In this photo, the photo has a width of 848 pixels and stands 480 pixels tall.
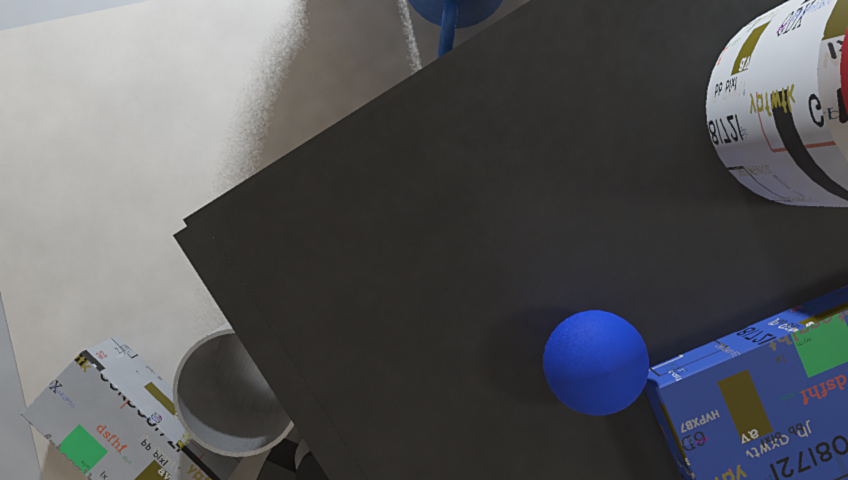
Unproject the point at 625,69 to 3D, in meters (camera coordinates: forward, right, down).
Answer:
(0.353, 0.087, -0.073)

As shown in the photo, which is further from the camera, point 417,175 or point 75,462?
point 75,462

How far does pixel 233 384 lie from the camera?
25.44 inches

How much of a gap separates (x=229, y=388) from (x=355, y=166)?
350mm

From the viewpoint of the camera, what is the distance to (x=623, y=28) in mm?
352

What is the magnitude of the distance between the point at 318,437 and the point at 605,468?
128 mm

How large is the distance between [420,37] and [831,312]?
394 mm

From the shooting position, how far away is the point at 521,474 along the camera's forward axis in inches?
14.28

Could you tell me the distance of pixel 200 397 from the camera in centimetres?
59.1

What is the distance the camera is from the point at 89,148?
0.640 metres

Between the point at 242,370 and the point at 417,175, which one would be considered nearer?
the point at 417,175

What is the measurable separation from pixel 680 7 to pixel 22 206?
52.1 centimetres

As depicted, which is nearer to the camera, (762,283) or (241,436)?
(762,283)

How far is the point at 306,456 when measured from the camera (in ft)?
1.774

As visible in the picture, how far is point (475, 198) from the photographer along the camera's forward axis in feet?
1.168

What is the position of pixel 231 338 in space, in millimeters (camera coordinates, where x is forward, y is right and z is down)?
(644, -151, 78)

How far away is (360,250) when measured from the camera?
35.7cm

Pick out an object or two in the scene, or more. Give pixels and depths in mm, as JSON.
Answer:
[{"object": "ball", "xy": [596, 363], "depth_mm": 317}]
